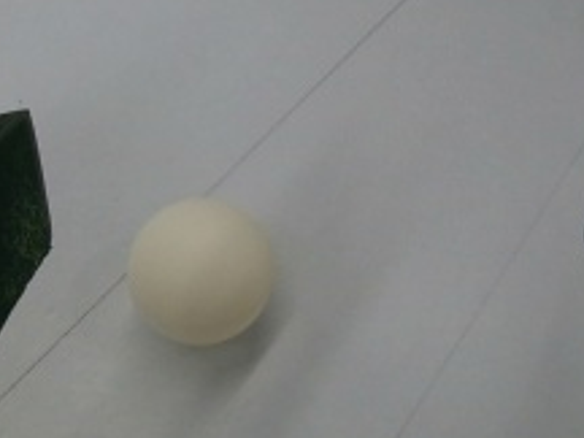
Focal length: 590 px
The ball at (201, 271) lies at roughly 14.8 centimeters from the camera.
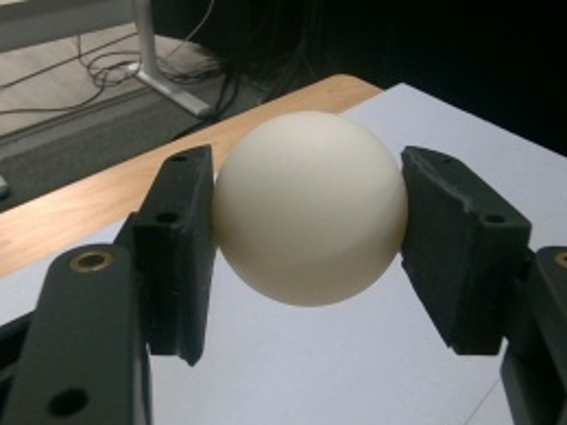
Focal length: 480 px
The cream-white ball at (310, 208) lies at roughly 9.9 centimeters from the camera.
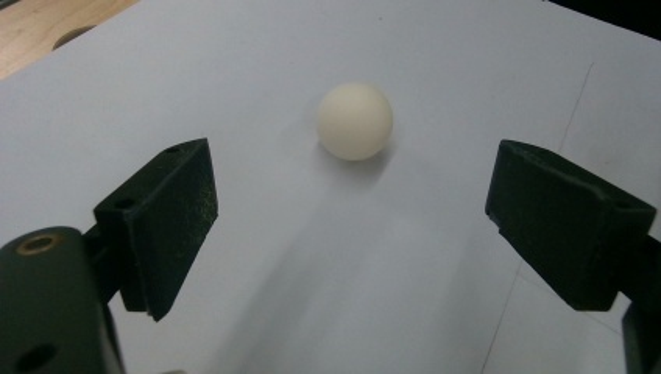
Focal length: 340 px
The egg at (354, 120) lies at roughly 15.8 centimeters from the camera.
